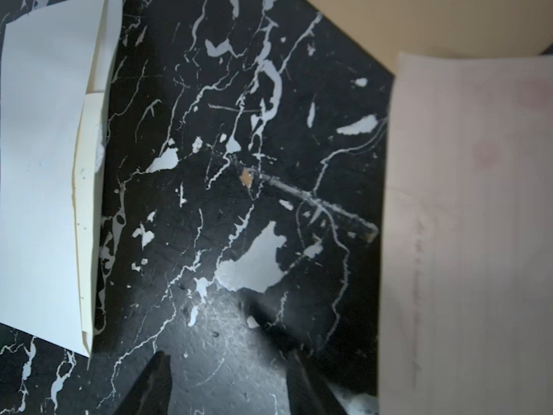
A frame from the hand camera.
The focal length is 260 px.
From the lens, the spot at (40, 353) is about 15.3 cm away.
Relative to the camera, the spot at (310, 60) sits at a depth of 12.6 cm.
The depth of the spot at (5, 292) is 16.2 cm.
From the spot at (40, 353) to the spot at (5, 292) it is 5.5 cm.
